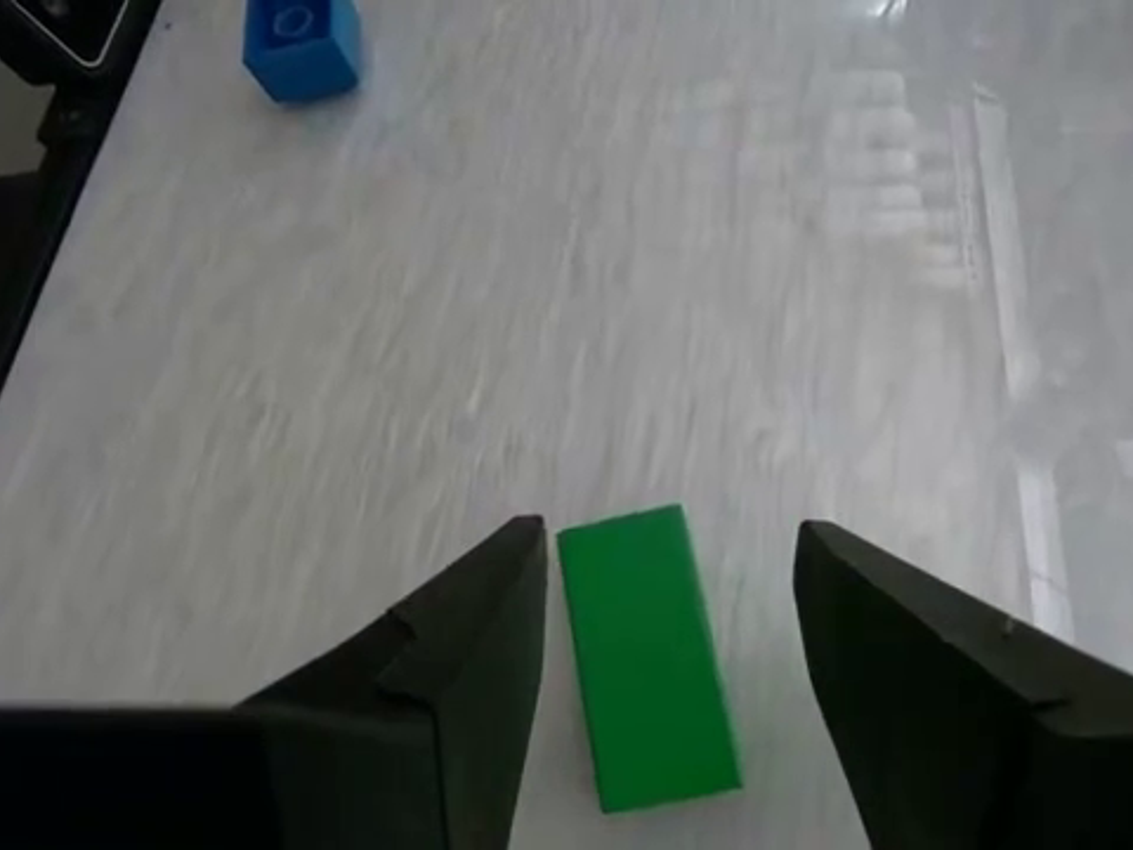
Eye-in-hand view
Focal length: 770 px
1. Suppose the planner mirrors the frame horizontally. Which side, left or right, holds the blue block at column 298, row 48?
right
2. If the photo is rotated 180 degrees, on which side of the blue block at column 298, row 48 does the green block at column 647, row 657 appear, right or left?
left
3. With equal real widths, which would appear narrower in the image: the green block at column 647, row 657 or the blue block at column 298, row 48?
the blue block
4. If your eyes travel up the frame, which of the green block at column 647, row 657 or the blue block at column 298, row 48 is the final one they meet?
the blue block
5. A robot must accept the correct claim about distance to the camera. Which does it accept: the green block at column 647, row 657 is nearer or the blue block at column 298, row 48 is nearer?
the green block is nearer
6. With y pointing up, when moving the mouse from the blue block at column 298, row 48 to the green block at column 647, row 657, is the vertical offset negative or positive?
negative
